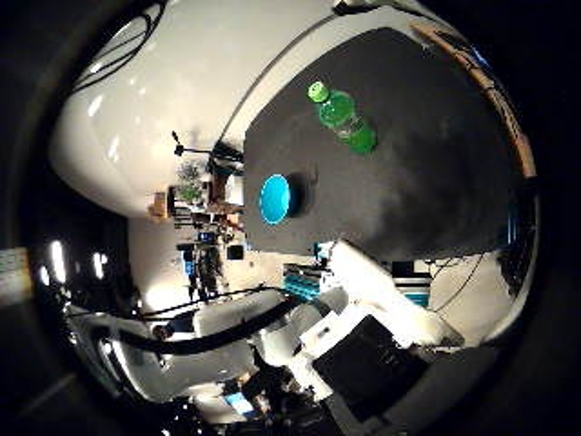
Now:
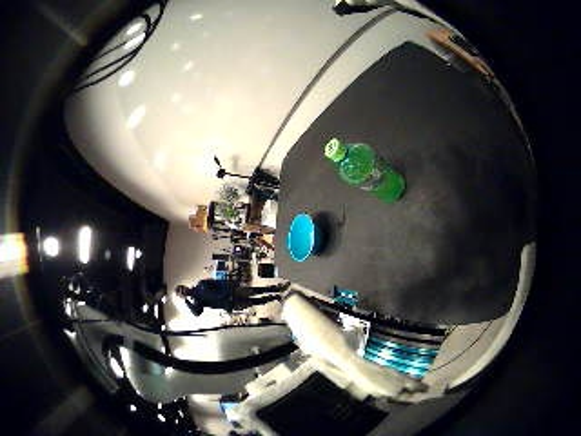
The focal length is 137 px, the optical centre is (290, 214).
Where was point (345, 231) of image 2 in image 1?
[318, 188]
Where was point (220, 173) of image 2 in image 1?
[178, 150]
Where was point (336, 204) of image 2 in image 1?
[308, 163]
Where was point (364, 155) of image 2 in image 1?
[344, 100]
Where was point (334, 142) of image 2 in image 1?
[318, 84]
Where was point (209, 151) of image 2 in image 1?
[166, 127]
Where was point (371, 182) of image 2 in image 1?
[349, 126]
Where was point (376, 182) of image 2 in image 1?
[354, 126]
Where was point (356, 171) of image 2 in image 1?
[336, 115]
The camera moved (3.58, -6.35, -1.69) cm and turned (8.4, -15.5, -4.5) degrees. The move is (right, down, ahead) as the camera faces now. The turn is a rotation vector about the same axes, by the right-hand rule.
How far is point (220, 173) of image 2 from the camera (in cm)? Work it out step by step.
Match in image 1: (178, 150)
Lens distortion: too large to triangulate
Depth by eye ≈ 116.3 cm
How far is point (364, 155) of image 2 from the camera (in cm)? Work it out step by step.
Match in image 1: (344, 100)
Lens distortion: too large to triangulate
Depth by eye ≈ 18.3 cm
